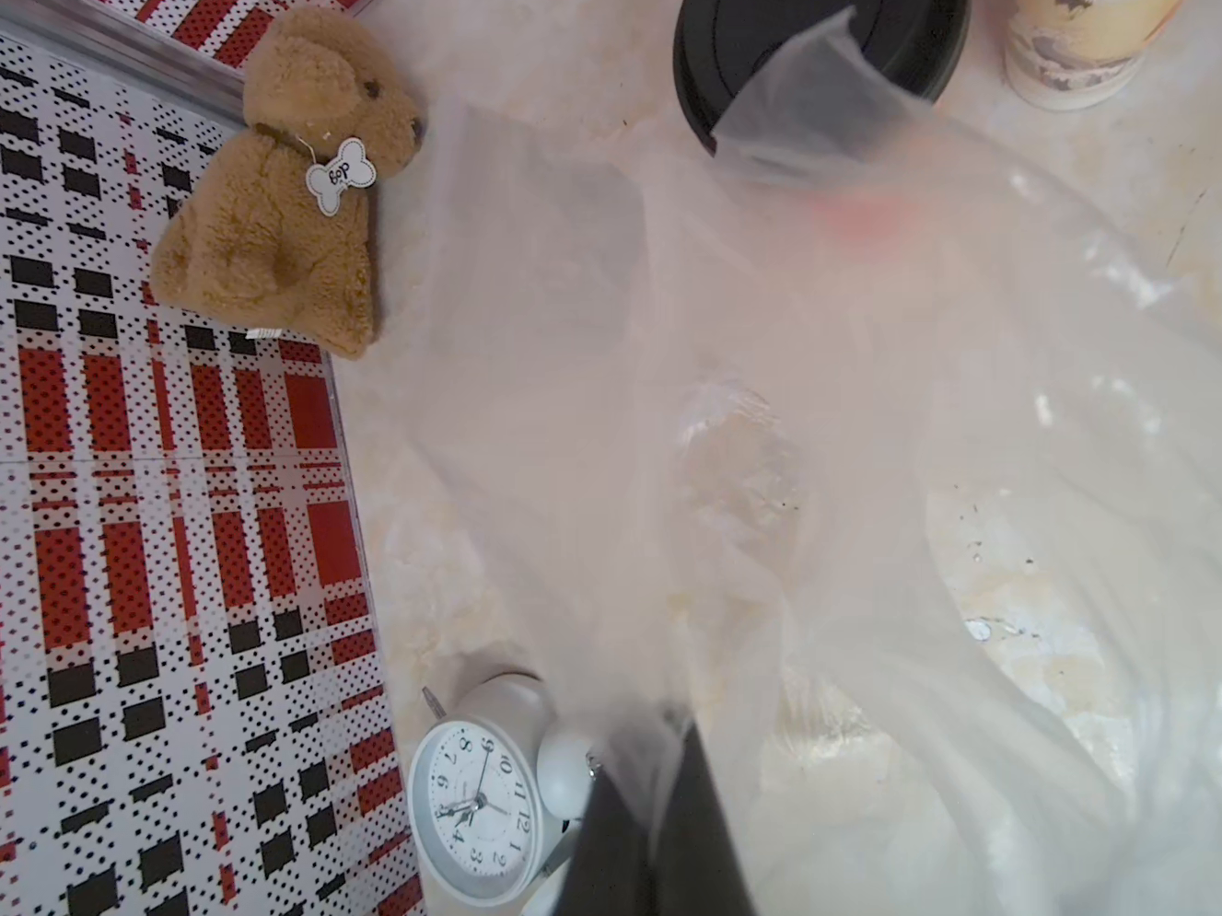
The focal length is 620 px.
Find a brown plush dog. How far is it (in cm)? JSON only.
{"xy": [253, 258], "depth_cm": 40.6}
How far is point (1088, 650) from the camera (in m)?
0.290
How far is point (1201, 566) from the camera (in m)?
0.269
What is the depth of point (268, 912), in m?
0.414
